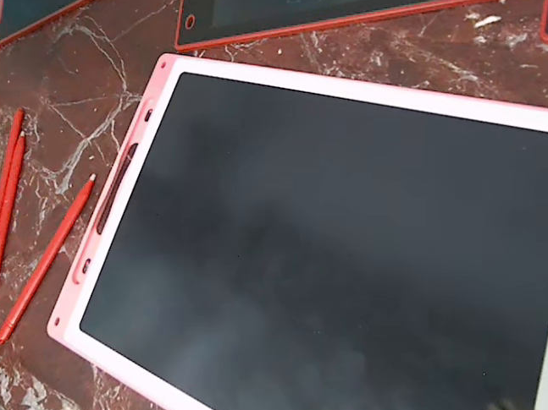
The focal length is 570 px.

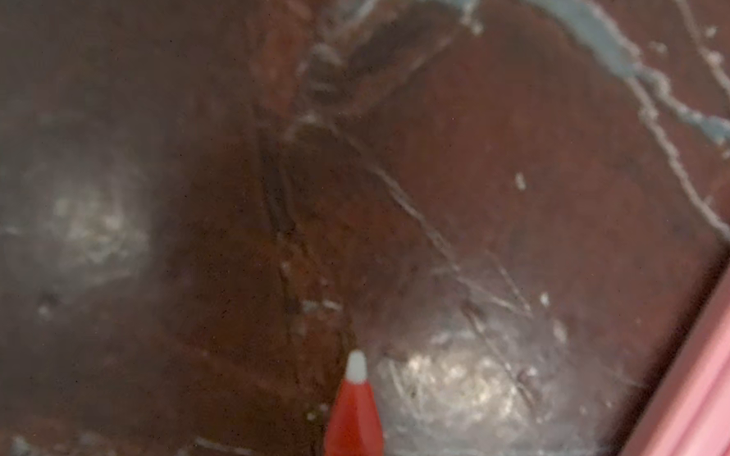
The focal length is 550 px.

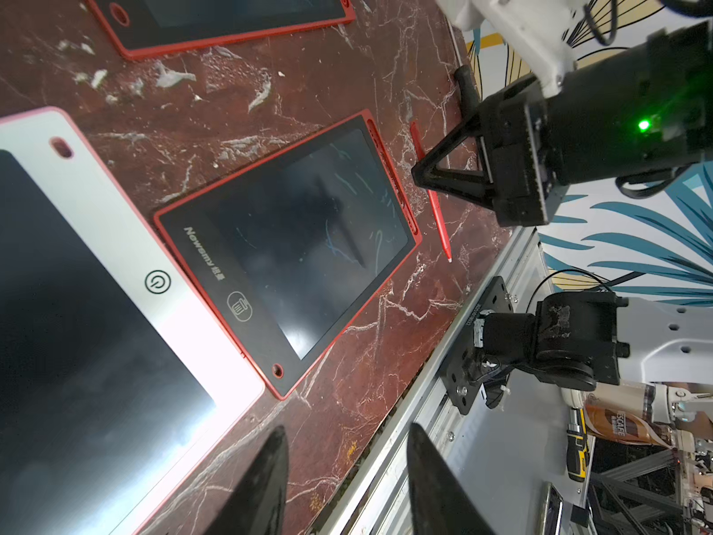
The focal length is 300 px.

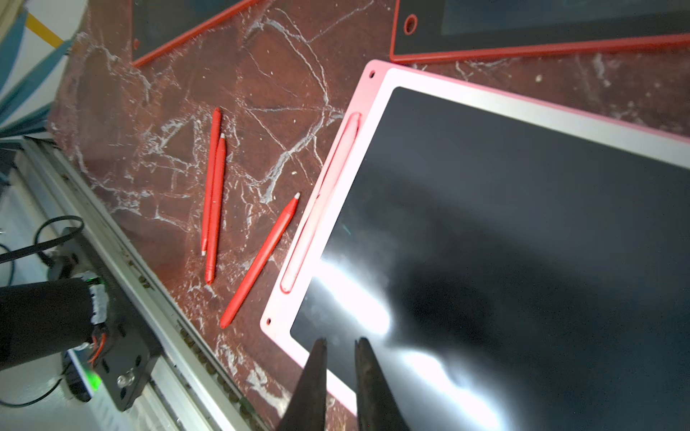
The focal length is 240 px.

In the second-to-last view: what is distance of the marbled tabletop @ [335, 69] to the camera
280 millimetres
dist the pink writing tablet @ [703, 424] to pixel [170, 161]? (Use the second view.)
88 millimetres
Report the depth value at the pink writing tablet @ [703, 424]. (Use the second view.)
88 millimetres
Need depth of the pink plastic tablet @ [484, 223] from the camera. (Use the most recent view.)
125 millimetres
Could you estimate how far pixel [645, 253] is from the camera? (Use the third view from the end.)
81 millimetres
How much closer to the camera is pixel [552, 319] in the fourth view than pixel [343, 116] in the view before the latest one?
170 millimetres
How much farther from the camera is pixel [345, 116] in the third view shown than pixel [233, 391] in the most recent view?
86 millimetres
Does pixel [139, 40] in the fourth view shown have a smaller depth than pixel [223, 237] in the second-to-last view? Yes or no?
No
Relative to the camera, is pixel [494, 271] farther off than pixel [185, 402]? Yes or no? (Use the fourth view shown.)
No
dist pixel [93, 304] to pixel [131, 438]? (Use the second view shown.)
22 millimetres
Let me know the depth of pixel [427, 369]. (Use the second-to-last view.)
339 millimetres
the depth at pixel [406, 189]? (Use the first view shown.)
298 millimetres
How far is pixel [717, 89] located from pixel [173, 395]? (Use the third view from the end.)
84 millimetres
